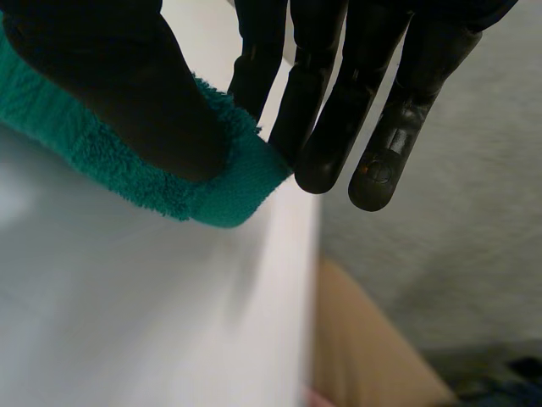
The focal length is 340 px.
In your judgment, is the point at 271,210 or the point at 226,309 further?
the point at 271,210

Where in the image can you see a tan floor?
(364, 348)

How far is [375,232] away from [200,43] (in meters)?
0.58

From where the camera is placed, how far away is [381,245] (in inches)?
31.23

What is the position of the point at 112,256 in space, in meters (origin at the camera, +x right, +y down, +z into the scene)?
(-0.074, 0.026, 0.157)

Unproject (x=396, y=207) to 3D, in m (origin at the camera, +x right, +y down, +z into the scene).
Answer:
(0.279, 0.014, 0.722)

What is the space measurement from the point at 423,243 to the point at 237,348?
693mm

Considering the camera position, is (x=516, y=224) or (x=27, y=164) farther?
(x=516, y=224)

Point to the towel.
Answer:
(228, 192)

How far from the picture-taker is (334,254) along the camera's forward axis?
84.1cm

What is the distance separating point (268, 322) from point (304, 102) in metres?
0.14

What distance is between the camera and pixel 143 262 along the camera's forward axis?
0.17 metres

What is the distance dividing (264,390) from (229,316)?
0.04 metres

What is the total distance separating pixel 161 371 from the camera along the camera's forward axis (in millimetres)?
147

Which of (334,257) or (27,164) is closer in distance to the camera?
(27,164)

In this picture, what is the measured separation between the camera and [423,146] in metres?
0.63

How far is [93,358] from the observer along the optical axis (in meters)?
0.13

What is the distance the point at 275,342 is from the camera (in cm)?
20.6

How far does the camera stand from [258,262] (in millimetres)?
230
